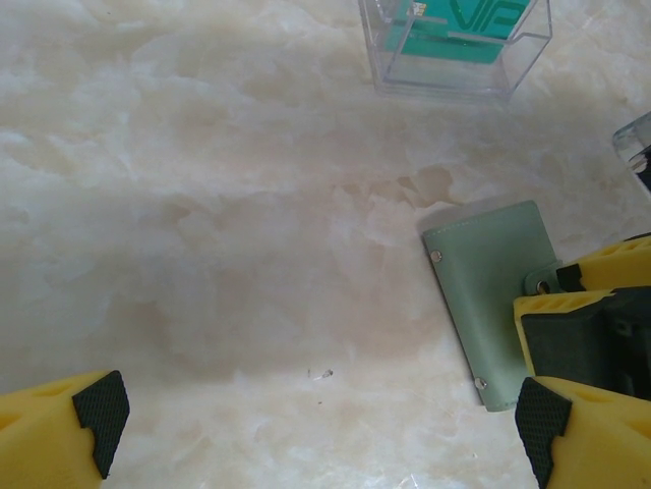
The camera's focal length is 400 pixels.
Alignment to the teal credit card, two components please: lateral and vertical. Use millimeters. Reply in plain English. Relative to where the gripper currently aims, the teal credit card lies 110 millimetres right and 92 millimetres up.
So how far away from us is the teal credit card in this picture (millimeters)? Reply in plain English. The depth of the teal credit card is 253 millimetres.
